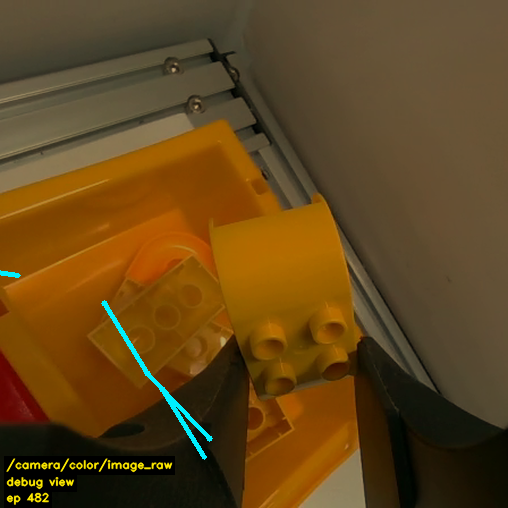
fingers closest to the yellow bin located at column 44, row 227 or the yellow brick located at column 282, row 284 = The yellow brick.
